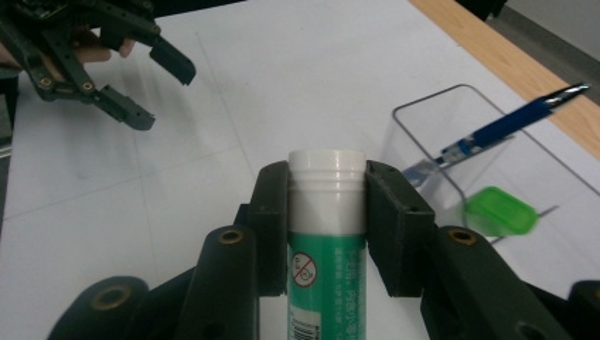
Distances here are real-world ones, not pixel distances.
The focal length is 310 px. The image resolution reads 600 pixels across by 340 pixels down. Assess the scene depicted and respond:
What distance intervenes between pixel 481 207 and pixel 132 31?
27.4cm

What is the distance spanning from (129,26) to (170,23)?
17.3 centimetres

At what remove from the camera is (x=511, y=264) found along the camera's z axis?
0.219m

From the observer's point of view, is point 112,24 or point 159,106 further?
point 159,106

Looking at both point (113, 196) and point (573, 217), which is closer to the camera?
point (573, 217)

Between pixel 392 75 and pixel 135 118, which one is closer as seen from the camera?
pixel 135 118

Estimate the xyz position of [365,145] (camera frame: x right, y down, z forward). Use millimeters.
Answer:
(64, -24, 292)

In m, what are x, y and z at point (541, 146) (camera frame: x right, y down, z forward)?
(0.130, -0.013, 0.163)

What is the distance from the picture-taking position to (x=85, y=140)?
289mm

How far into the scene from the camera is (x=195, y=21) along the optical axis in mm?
397

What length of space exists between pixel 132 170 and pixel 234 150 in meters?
0.091

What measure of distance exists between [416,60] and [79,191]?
0.373 m

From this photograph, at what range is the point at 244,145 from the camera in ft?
0.953

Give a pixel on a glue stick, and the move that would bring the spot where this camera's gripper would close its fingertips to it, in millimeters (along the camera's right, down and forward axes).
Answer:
(326, 213), offset (-2, 3, -33)

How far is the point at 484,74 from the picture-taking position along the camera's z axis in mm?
349

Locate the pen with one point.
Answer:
(510, 123)

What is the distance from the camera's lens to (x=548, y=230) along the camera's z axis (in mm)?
177

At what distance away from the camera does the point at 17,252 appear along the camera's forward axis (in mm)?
230

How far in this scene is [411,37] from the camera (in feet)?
1.268
